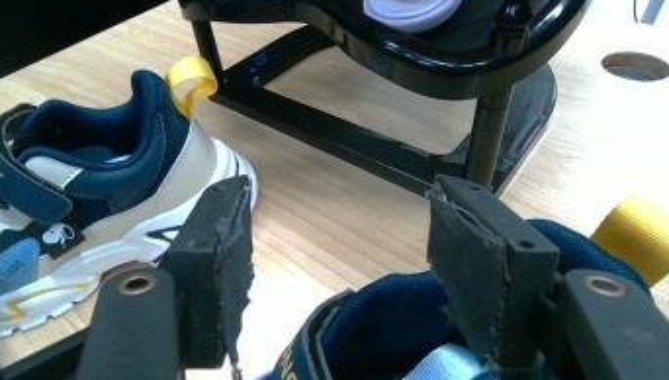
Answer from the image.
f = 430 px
Query: How far does point column 384, row 91 lie from the point of view of this shot? Give it in millimeters. No need to be exact. Return JSON.
Result: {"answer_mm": 375}
Query: How far does point column 376, row 47 lie from the point of view of this shot? Give it in millimeters. No need to be exact. Return JSON.
Result: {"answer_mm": 221}
Query: How far does point column 323, row 236 lie from the point of view of this shot? Give it in millimeters. No need to be exact. Return JSON.
Result: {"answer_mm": 268}
Query: How far does point column 621, row 169 lie from the point of view of this shot? Give it in millimeters. No need to be exact. Return JSON.
Result: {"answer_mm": 291}
Query: How far does point column 484, row 200 lie from the point of view of this shot? Give it in millimeters. No need to be exact. Return JSON.
Result: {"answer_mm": 91}
Query: How far does point column 400, row 304 lie from the point of view of this shot? Give it in millimeters. No need to be exact. Return JSON.
Result: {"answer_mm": 144}
Query: What depth would a depth sensor at the camera report for point column 286, row 173? Give it in millimeters. No need to be exact. Return JSON.
Result: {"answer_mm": 310}
Query: How far do you reckon point column 400, row 304 is from point column 621, row 169? Give it in millimeters. No need to be exact. Return JSON.
Result: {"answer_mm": 228}
